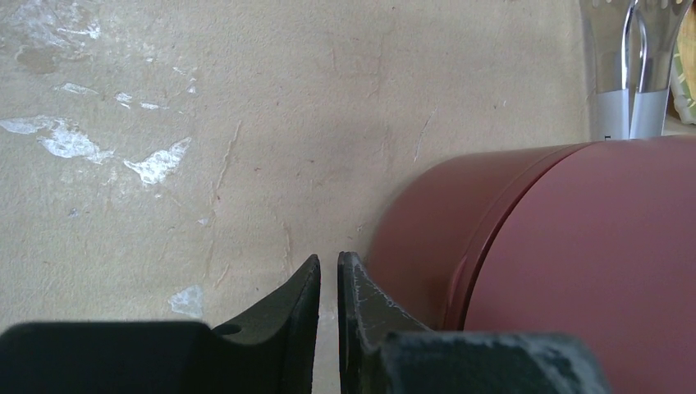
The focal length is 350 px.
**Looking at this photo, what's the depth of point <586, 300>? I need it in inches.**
3.7 inches

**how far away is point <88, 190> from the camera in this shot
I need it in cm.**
16.0 centimeters

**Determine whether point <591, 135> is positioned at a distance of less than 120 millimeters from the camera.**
nope

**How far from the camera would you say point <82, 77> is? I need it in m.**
0.156 meters

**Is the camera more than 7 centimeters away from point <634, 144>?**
yep

